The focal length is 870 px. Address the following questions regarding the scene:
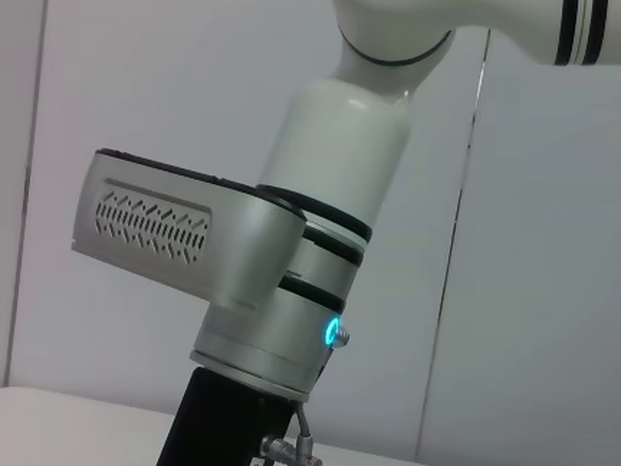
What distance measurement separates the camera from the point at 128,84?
2.609 ft

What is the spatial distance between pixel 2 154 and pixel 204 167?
17.1 centimetres

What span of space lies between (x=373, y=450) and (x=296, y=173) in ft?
1.569

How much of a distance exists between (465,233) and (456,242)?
0.011 metres

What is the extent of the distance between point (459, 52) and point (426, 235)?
0.160m

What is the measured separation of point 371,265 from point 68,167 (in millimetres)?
289

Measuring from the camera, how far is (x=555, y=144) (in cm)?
76.4

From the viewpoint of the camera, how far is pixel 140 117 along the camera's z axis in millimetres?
796

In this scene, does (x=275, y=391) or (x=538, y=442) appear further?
(x=538, y=442)

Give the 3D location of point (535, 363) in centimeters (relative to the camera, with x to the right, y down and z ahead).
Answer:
(20.2, 11.7, 77.8)

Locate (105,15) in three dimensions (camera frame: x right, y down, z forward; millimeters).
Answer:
(-180, -192, 793)

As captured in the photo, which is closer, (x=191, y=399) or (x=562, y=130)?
(x=191, y=399)

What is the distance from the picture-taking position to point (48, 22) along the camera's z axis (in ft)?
2.620

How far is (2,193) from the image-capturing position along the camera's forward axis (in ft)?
2.534

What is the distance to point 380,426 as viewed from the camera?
795mm

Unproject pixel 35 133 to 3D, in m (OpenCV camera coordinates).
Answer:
(-0.248, -0.090, 0.806)

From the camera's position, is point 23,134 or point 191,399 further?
point 23,134

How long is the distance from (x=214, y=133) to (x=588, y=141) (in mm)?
327

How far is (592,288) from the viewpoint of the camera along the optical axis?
0.769 metres

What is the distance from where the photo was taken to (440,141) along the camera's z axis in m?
0.773

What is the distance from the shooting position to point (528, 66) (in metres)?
0.762
